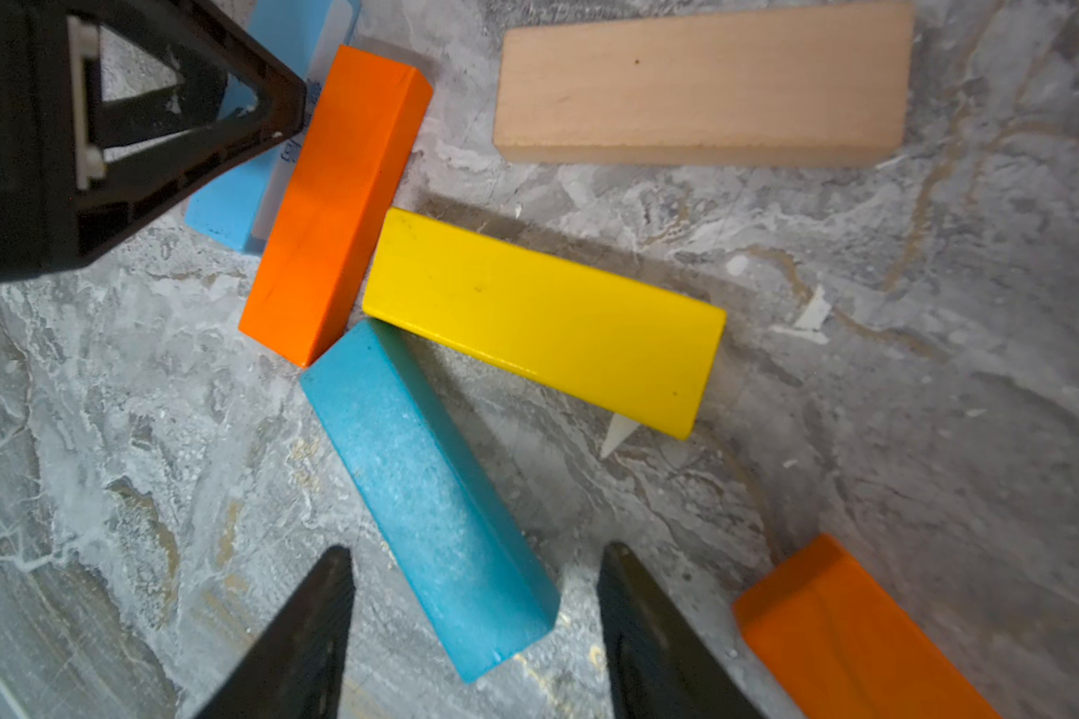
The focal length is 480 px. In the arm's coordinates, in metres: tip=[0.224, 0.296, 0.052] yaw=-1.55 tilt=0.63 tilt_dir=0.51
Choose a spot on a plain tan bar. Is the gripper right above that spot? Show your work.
Plain tan bar: pixel (704, 80)
Where the gripper would land: (531, 508)
Error right in the image ≈ 0.046 m
Error up in the image ≈ 0.101 m
Image right, in the arm's axes = (cos(yaw), sin(yaw)) = (cos(-1.55), sin(-1.55)) = (0.021, -1.000)
Image up, in the arm's axes = (-sin(yaw), cos(yaw)) = (1.000, 0.021)
Move = error right · image right + error up · image up = 0.046 · (0.021, -1.000) + 0.101 · (1.000, 0.021) = (0.102, -0.044) m
New position = tip + move = (0.224, 0.296) + (0.102, -0.044) = (0.326, 0.252) m
Length of the move = √(0.102² + (-0.044)²) = 0.111 m
Lined up (within 0.02 m)? 0.111 ≥ 0.02, so no
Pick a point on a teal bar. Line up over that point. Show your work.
Teal bar: pixel (423, 486)
Where the gripper would land: (531, 508)
Error right in the image ≈ -0.026 m
Error up in the image ≈ 0.008 m
Image right, in the arm's axes = (cos(yaw), sin(yaw)) = (cos(-1.55), sin(-1.55)) = (0.021, -1.000)
Image up, in the arm's axes = (-sin(yaw), cos(yaw)) = (1.000, 0.021)
Move = error right · image right + error up · image up = -0.026 · (0.021, -1.000) + 0.008 · (1.000, 0.021) = (0.007, 0.026) m
New position = tip + move = (0.224, 0.296) + (0.007, 0.026) = (0.231, 0.322) m
Length of the move = √(0.007² + 0.026²) = 0.027 m
Lined up before moving (within 0.02 m)? 0.027 ≥ 0.02, so no
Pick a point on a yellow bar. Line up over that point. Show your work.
Yellow bar: pixel (542, 320)
Where the gripper would land: (531, 508)
Error right in the image ≈ 0.007 m
Error up in the image ≈ 0.049 m
Image right, in the arm's axes = (cos(yaw), sin(yaw)) = (cos(-1.55), sin(-1.55)) = (0.021, -1.000)
Image up, in the arm's axes = (-sin(yaw), cos(yaw)) = (1.000, 0.021)
Move = error right · image right + error up · image up = 0.007 · (0.021, -1.000) + 0.049 · (1.000, 0.021) = (0.049, -0.006) m
New position = tip + move = (0.224, 0.296) + (0.049, -0.006) = (0.273, 0.290) m
Length of the move = √(0.049² + (-0.006)²) = 0.049 m
Lined up before moving (within 0.02 m)? 0.049 ≥ 0.02, so no
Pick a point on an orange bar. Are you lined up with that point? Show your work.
Orange bar: pixel (334, 198)
Where the gripper would land: (531, 508)
Error right in the image ≈ -0.055 m
Error up in the image ≈ 0.083 m
Image right, in the arm's axes = (cos(yaw), sin(yaw)) = (cos(-1.55), sin(-1.55)) = (0.021, -1.000)
Image up, in the arm's axes = (-sin(yaw), cos(yaw)) = (1.000, 0.021)
Move = error right · image right + error up · image up = -0.055 · (0.021, -1.000) + 0.083 · (1.000, 0.021) = (0.082, 0.057) m
New position = tip + move = (0.224, 0.296) + (0.082, 0.057) = (0.306, 0.353) m
Length of the move = √(0.082² + 0.057²) = 0.100 m
Lined up (within 0.02 m)? 0.100 ≥ 0.02, so no
